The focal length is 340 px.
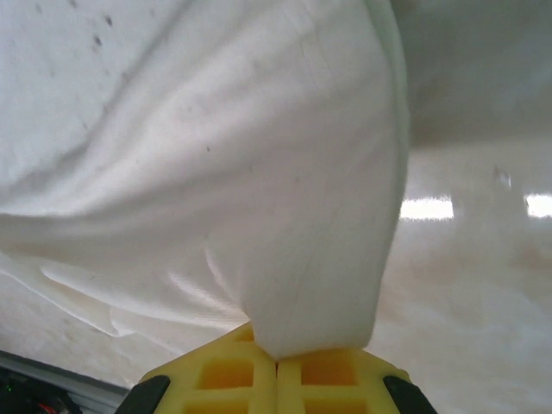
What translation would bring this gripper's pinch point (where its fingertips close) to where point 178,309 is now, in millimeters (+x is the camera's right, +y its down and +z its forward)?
(-62, 26, 118)

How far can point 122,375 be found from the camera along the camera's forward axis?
1.065 ft

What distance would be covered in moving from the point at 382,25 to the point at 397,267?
0.089 metres

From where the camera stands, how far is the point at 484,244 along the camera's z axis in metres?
0.119

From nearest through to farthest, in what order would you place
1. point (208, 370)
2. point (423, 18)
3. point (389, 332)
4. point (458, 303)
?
point (208, 370) → point (423, 18) → point (458, 303) → point (389, 332)

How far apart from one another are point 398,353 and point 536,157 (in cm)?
10.8

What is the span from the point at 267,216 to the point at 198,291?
79mm

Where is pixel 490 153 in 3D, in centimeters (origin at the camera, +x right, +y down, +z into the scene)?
(6.6, -1.7, 10.3)

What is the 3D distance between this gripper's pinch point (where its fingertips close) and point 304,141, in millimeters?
67

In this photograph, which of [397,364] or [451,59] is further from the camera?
[397,364]

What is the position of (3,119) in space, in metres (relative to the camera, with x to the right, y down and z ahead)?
(-0.150, -0.050, 0.185)

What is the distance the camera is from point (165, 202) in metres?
0.168

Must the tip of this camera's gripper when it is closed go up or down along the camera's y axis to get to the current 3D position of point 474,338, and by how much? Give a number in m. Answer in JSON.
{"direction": "down", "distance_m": 0.019}

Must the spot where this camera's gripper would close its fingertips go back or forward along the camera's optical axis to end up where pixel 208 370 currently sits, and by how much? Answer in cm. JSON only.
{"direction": "back", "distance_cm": 2.3}

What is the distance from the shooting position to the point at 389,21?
94mm

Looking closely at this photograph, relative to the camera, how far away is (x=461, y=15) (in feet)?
0.292

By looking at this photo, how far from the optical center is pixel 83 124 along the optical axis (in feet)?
0.535

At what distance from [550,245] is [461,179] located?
37 millimetres

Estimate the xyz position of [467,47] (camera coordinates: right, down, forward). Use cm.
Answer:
(5.2, -4.5, 9.2)

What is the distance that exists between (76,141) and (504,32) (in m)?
0.181

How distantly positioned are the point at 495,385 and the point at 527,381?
0.043ft

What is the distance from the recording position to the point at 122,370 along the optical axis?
315mm

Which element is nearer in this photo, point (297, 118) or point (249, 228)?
point (297, 118)

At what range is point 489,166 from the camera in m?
0.105

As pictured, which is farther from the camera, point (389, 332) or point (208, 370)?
point (389, 332)

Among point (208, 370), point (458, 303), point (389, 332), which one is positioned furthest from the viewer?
point (389, 332)

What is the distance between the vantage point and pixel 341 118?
0.112 metres
